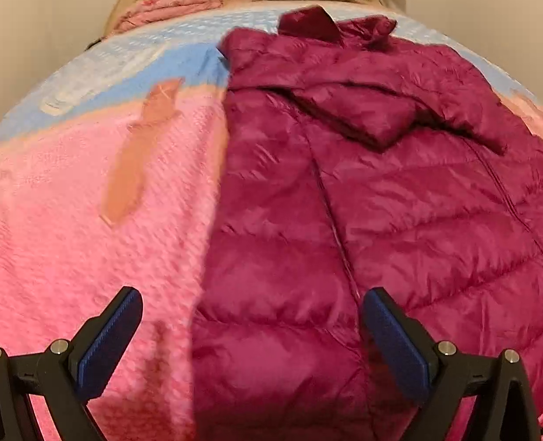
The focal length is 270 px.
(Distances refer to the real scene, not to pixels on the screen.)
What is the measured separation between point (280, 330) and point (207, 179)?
0.394 feet

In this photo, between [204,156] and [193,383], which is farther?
[204,156]

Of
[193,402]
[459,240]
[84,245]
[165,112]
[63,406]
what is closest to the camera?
[63,406]

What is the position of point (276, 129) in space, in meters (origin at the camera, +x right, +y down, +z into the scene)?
(0.005, -0.066, 0.191)

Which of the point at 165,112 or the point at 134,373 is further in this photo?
the point at 165,112

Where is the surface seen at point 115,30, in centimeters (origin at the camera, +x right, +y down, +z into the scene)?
(-77.9, -97.6, 96.6)

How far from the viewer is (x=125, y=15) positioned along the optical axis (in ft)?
3.017

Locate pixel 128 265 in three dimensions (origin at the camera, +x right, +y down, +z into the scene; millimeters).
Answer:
(-84, 27, 144)

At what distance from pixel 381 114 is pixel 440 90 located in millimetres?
147

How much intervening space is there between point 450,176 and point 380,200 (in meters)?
0.063

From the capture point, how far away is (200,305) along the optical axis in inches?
4.69

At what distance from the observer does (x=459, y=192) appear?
0.145 m

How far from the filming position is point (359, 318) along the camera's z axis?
0.368 ft

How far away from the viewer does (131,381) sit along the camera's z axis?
9.9 centimetres

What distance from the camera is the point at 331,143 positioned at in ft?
0.601

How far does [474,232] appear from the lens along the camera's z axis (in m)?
0.121

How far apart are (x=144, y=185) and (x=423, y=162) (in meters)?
0.206

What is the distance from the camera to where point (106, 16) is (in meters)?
1.190

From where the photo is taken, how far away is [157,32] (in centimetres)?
68.3

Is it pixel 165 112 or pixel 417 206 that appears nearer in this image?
pixel 417 206

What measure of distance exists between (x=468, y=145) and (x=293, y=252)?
17.7 cm

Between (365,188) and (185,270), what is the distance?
0.367 feet

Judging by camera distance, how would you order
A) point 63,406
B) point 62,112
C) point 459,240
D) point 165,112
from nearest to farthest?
point 63,406, point 459,240, point 165,112, point 62,112
